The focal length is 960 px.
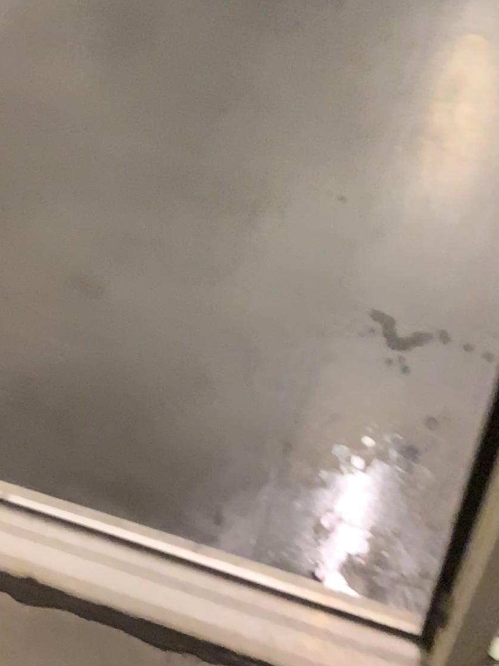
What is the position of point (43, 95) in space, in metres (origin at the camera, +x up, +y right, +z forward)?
(0.45, -0.39, 1.78)

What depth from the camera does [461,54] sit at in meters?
1.79

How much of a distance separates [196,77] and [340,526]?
0.91 m

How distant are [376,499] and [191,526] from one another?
247 millimetres

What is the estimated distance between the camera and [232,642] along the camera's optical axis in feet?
3.82

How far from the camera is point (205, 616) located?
3.86ft

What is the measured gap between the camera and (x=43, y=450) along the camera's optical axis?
1.36m

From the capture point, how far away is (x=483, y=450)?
3.10 ft

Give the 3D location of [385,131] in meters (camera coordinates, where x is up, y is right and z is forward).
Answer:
(0.35, 0.24, 1.69)

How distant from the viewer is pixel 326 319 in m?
1.46

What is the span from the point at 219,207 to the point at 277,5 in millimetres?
546

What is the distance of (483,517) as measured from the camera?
86cm

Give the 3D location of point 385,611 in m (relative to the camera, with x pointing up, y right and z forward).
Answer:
(-0.33, 0.16, 1.19)

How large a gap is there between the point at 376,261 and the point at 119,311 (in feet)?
1.34

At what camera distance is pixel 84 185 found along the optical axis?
1.64 m

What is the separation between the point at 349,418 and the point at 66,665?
1.63 ft

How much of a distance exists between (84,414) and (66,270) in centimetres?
27

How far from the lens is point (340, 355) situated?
4.68ft
